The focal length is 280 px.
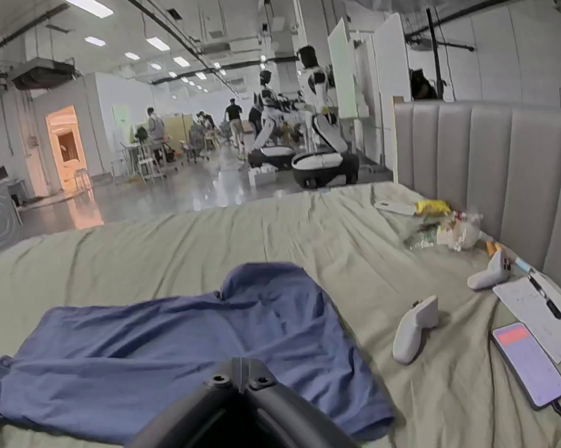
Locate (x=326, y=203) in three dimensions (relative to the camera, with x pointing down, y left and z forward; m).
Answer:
(-0.075, -0.170, 1.047)

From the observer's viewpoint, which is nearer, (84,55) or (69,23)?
(69,23)

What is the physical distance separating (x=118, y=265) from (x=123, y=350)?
393 millimetres

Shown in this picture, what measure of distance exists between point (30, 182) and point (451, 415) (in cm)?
853.4

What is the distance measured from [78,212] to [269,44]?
628.4 centimetres

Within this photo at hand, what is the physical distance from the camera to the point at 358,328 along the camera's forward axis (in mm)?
434

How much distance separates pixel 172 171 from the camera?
5673mm

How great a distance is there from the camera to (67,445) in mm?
220

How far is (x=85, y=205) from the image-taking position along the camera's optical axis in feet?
14.030

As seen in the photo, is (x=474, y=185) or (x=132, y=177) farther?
(x=132, y=177)

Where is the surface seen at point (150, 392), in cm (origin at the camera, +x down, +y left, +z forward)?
(24.0, 17.9, 32.7)

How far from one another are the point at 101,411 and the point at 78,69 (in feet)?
28.787

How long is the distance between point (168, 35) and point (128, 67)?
4.671ft

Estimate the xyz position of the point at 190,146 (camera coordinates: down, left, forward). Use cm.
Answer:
(-190.8, 212.7, 646.6)

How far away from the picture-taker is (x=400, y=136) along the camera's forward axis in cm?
108.8

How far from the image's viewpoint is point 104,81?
5.887 metres

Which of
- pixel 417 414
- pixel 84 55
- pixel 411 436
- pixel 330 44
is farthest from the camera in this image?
pixel 84 55

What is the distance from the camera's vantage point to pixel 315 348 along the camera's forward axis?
0.380 metres

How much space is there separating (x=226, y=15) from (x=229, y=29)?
427 mm

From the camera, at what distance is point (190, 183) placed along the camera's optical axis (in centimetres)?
444.4

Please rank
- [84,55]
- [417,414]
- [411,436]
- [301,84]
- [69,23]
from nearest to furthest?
[411,436] < [417,414] < [301,84] < [69,23] < [84,55]

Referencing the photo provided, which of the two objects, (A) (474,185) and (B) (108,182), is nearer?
(A) (474,185)

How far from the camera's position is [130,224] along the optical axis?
1077mm
